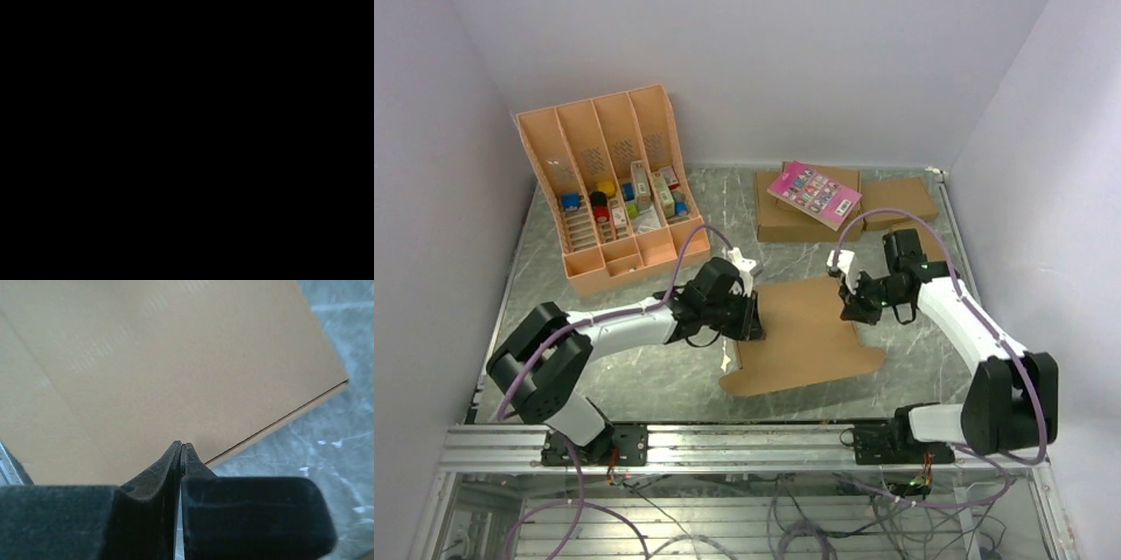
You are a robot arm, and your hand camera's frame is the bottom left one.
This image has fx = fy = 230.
In the left-right direction, the cardboard at (163, 356) is displaced from the claw by 16 millimetres to the left.
In camera coordinates, the cardboard at (163, 356) has a depth of 160 millimetres.
